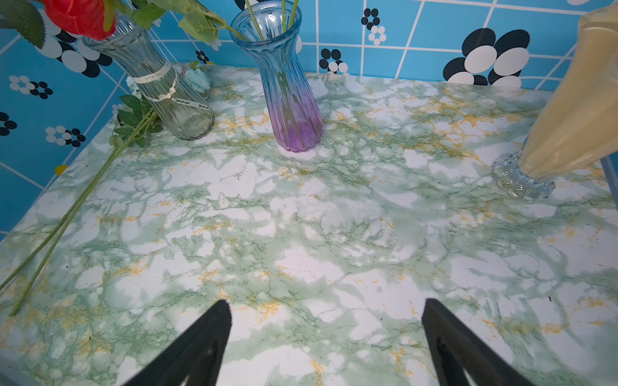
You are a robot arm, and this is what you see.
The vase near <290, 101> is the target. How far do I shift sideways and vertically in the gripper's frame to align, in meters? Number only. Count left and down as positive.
0.054, -0.049
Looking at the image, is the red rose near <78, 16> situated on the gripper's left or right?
left
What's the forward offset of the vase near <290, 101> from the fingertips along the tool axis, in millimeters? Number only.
324
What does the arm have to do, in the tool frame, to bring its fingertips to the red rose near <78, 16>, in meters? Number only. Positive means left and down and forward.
0.263, -0.138, 0.218
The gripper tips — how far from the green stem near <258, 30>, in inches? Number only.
14.1
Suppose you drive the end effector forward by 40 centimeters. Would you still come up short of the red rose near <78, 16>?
no
